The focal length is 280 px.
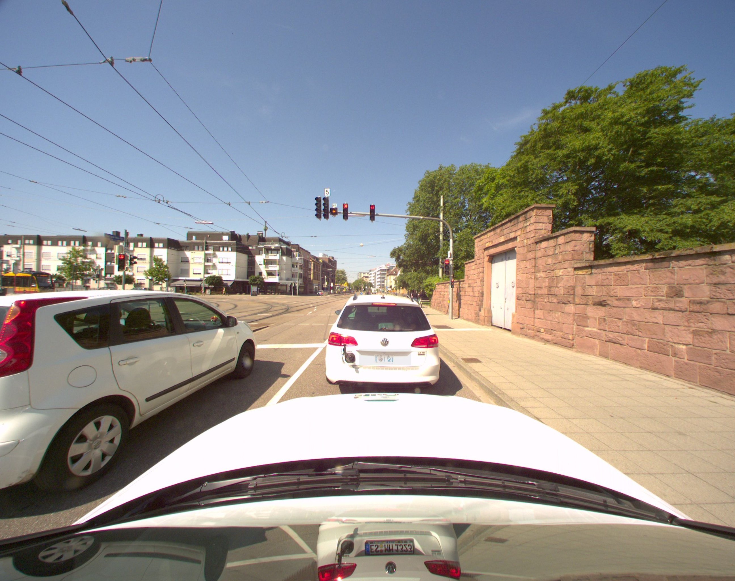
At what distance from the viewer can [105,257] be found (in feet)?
203

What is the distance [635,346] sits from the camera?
193 inches

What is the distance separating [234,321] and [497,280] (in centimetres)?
978

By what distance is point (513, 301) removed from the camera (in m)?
9.65

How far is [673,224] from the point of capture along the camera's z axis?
1045 centimetres

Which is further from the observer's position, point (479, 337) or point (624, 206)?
point (624, 206)

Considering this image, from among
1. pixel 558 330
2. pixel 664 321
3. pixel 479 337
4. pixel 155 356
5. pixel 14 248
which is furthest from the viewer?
pixel 14 248

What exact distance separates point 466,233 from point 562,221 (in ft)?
20.7

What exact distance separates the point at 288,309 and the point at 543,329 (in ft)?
61.0

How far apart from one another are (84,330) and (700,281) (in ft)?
24.0

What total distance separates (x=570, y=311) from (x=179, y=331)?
7631 millimetres

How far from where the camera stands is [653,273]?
460cm

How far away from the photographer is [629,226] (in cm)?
988

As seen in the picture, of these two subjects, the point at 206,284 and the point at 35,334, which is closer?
the point at 35,334

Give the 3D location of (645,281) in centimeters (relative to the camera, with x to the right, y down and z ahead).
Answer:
(470, -12, 474)

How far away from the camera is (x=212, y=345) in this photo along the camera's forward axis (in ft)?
12.5

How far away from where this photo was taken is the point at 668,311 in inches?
172

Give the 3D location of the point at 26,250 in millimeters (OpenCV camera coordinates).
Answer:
(-77391, -8366, 61497)

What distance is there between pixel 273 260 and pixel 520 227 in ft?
228

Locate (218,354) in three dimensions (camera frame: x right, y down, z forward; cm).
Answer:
(-222, 93, 396)

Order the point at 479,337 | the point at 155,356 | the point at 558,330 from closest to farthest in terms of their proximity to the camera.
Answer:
the point at 155,356 → the point at 558,330 → the point at 479,337

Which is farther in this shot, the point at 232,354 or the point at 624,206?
the point at 624,206

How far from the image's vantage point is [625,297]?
202 inches
